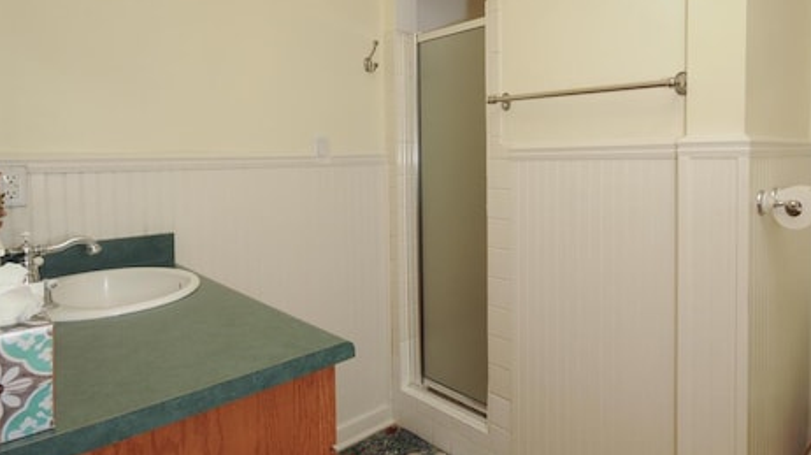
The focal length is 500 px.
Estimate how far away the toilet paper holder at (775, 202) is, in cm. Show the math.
Edge pixels: (755, 200), (802, 204)
Actual size: about 12.8 cm
Apparent size = sqrt((802 - 755)^2 + (204 - 200)^2) = 47 px
Depth = focal length * actual size / apparent size = 500 * 12.8 / 47 = 136.2 cm
